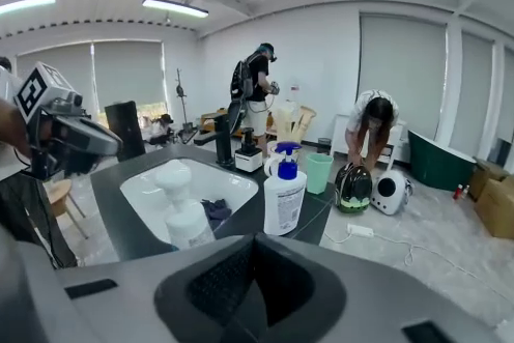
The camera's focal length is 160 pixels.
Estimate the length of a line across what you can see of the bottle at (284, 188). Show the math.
True span ≈ 6.7 cm
Opposite edges: (264, 188), (305, 189)
Span in pixels = √((305 − 264)² + (189 − 188)²) = 41 px
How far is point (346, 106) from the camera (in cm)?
246.0
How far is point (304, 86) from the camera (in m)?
2.731
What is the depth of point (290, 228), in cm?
27.1
